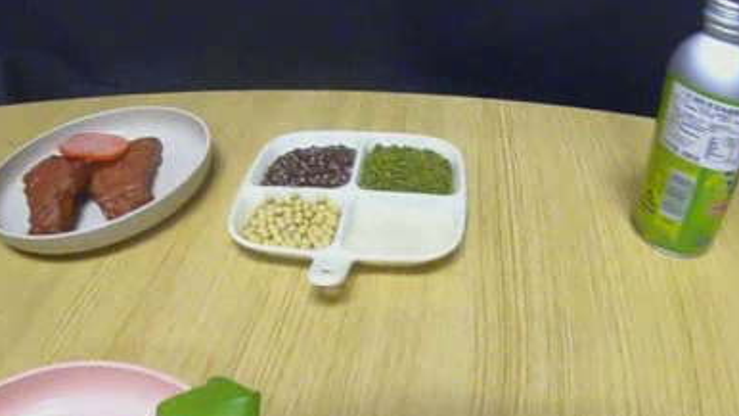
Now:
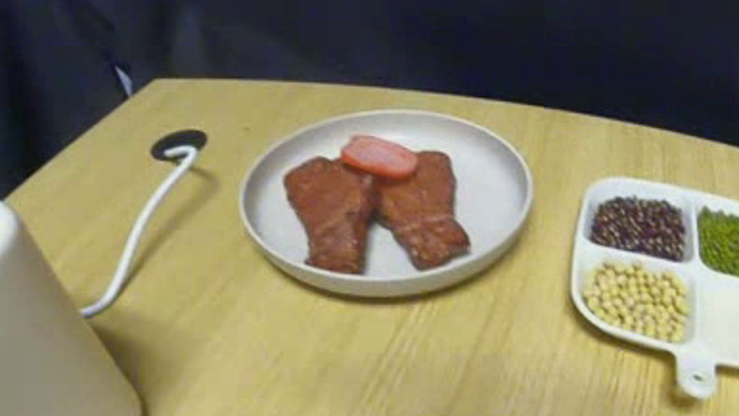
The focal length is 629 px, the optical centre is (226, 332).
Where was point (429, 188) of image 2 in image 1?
[133, 165]
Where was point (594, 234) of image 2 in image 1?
[264, 179]
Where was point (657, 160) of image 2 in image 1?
[352, 115]
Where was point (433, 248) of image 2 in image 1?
[122, 208]
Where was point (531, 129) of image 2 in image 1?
[241, 109]
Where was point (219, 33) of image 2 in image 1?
[17, 67]
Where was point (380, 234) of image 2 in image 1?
[89, 207]
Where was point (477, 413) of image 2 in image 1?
[144, 328]
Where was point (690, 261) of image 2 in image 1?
[346, 186]
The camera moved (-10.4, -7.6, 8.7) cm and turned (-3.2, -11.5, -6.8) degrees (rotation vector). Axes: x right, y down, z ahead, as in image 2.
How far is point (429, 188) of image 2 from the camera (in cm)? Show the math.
Same point in image 1: (133, 165)
Lens distortion: too large to triangulate
Depth by eye ≈ 42.4 cm
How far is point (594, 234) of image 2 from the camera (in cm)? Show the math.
Same point in image 1: (264, 179)
Lens distortion: too large to triangulate
Depth by eye ≈ 36.0 cm
